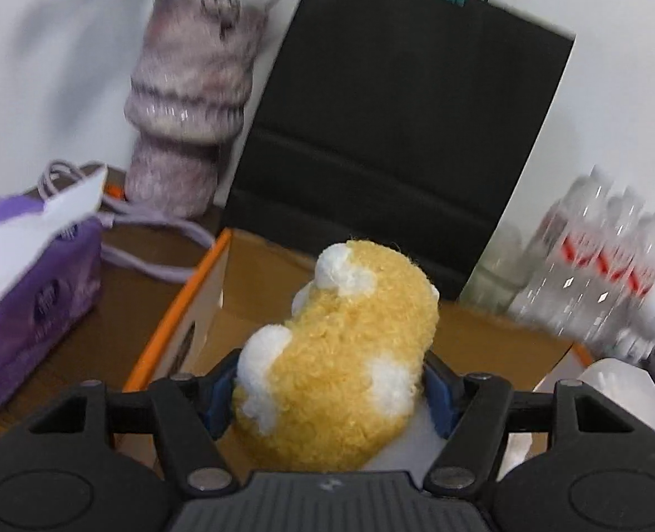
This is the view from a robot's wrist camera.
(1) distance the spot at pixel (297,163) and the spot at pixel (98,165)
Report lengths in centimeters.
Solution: Straight line: 31.3 centimeters.
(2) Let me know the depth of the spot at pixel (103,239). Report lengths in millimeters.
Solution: Its depth is about 359 millimeters.
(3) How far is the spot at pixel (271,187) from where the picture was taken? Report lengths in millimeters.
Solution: It's roughly 399 millimeters from the lens.
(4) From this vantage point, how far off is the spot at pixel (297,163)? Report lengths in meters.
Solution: The camera is 0.388 meters from the spot at pixel (297,163).
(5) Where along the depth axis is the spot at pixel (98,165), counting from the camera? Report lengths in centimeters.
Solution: About 50.3 centimeters.
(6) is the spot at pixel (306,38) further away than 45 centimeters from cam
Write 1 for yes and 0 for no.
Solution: 0
